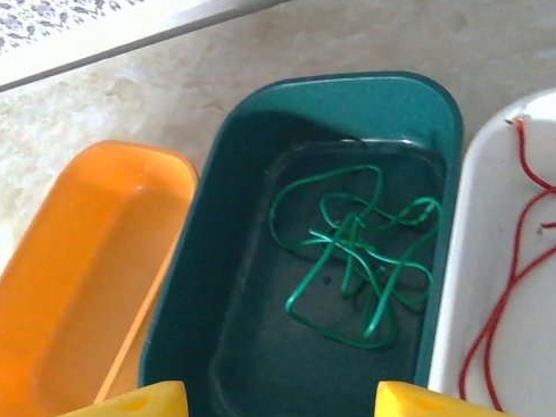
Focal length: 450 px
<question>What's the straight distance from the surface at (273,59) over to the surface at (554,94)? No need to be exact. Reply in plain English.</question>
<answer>A string stretched from the surface at (273,59) to the surface at (554,94) would measure 26 cm.</answer>
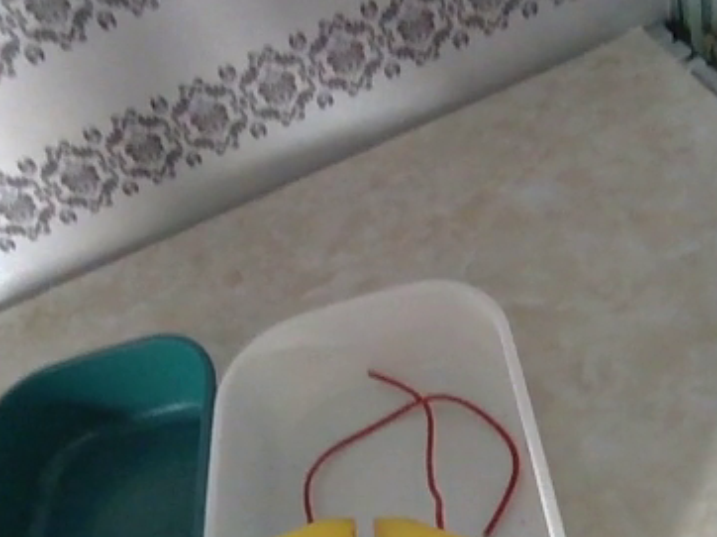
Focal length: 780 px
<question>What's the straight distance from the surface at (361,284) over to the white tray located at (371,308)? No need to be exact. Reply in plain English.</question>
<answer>A string stretched from the surface at (361,284) to the white tray located at (371,308) would measure 10 cm.</answer>
